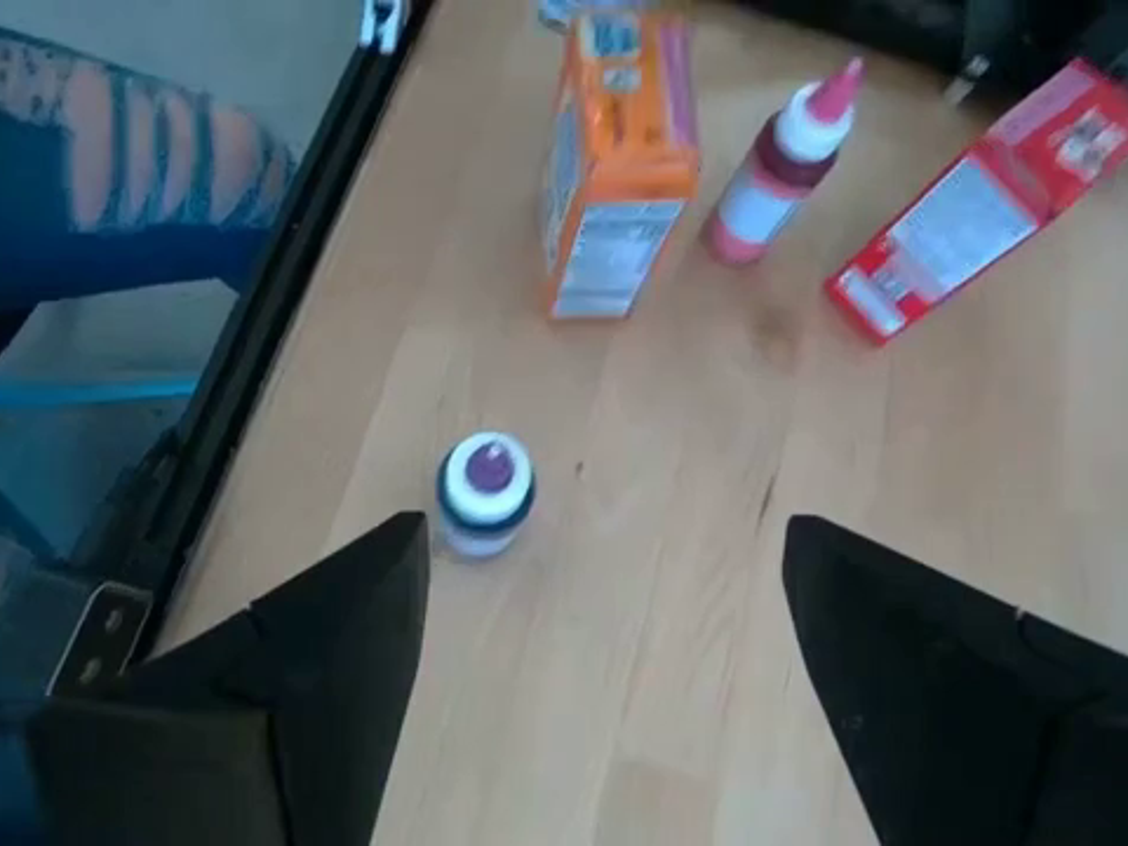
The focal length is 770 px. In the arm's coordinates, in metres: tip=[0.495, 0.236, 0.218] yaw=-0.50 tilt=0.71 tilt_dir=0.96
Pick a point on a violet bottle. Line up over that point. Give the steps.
Violet bottle: at (485, 482)
Going straight down, the gripper lands at: (520, 643)
Error right in the image ~ -0.019 m
Error up in the image ~ 0.043 m
Image right, in the arm's axes = (cos(yaw), sin(yaw)) = (cos(-0.50), sin(-0.50)) = (0.878, -0.479)
Image up, in the arm's axes = (-sin(yaw), cos(yaw)) = (0.479, 0.878)
Move = error right * image right + error up * image up = -0.019 * (0.878, -0.479) + 0.043 * (0.479, 0.878) = (0.004, 0.047) m
Target = tip + move = (0.495, 0.236) + (0.004, 0.047) = (0.499, 0.283) m
Length of the move = sqrt(0.004**2 + 0.047**2) = 0.047 m
Lined up before the move (within 0.02 m)? 0.047 >= 0.02, so no
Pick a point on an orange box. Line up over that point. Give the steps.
Orange box: at (619, 165)
Going straight down, the gripper lands at: (520, 643)
Error right in the image ~ 0.023 m
Error up in the image ~ 0.147 m
Image right, in the arm's axes = (cos(yaw), sin(yaw)) = (cos(-0.50), sin(-0.50)) = (0.878, -0.479)
Image up, in the arm's axes = (-sin(yaw), cos(yaw)) = (0.479, 0.878)
Move = error right * image right + error up * image up = 0.023 * (0.878, -0.479) + 0.147 * (0.479, 0.878) = (0.091, 0.118) m
Target = tip + move = (0.495, 0.236) + (0.091, 0.118) = (0.586, 0.354) m
Length of the move = sqrt(0.091**2 + 0.118**2) = 0.149 m
Lined up before the move (within 0.02 m)? 0.149 >= 0.02, so no
